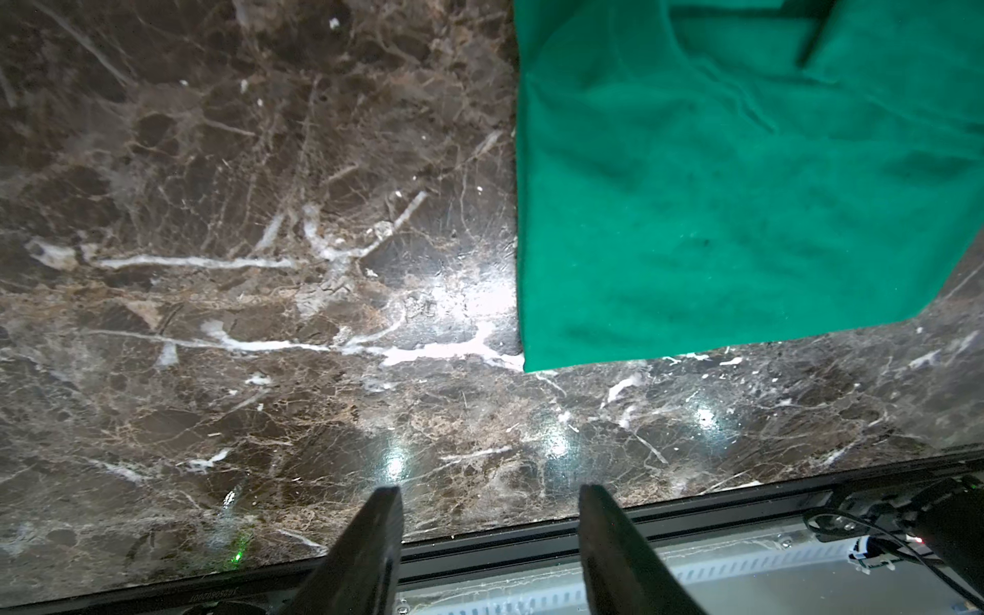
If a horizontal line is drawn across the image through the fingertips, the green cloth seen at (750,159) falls above it.
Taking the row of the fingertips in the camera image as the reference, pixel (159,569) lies below it.
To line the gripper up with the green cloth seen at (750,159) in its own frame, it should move 4.7 in to the right and 2.9 in up.
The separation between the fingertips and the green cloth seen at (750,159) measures 7.0 in.
